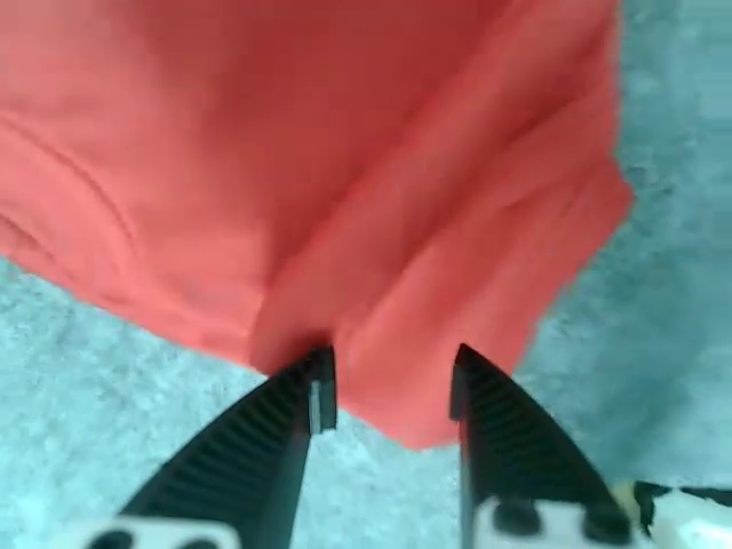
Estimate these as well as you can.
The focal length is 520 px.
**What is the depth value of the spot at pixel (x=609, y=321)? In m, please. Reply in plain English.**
The depth of the spot at pixel (x=609, y=321) is 0.174 m.

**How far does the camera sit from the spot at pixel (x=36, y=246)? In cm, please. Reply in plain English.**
From the lens, the spot at pixel (x=36, y=246) is about 15.4 cm away.

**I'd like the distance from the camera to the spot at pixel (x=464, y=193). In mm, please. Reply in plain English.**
The depth of the spot at pixel (x=464, y=193) is 138 mm.

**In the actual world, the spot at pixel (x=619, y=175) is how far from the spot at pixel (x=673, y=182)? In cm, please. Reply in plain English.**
The distance from the spot at pixel (x=619, y=175) to the spot at pixel (x=673, y=182) is 2.3 cm.

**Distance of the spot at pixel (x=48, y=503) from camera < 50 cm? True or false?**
true

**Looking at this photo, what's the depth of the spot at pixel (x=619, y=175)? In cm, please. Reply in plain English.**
The range from the camera to the spot at pixel (x=619, y=175) is 14.7 cm.

